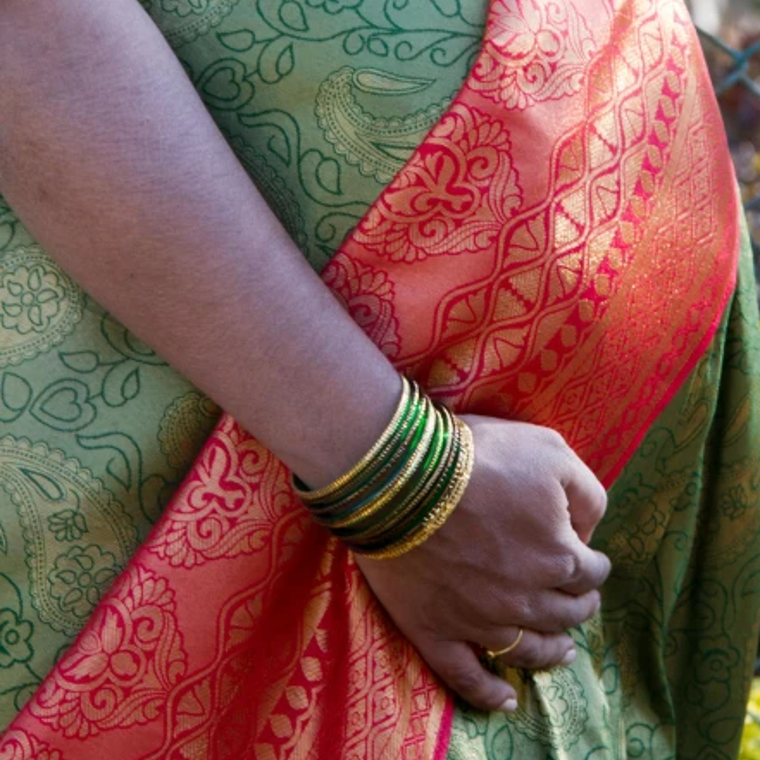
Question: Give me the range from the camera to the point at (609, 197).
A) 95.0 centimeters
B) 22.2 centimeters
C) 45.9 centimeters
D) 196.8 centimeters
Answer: A

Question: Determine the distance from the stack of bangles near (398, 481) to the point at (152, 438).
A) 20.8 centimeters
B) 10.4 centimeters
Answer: B

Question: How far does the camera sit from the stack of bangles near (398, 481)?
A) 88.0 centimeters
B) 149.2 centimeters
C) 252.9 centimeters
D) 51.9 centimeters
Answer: A

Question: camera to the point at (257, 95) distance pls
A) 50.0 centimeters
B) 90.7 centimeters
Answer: B

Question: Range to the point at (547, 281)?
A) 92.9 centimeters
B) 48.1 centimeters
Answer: A

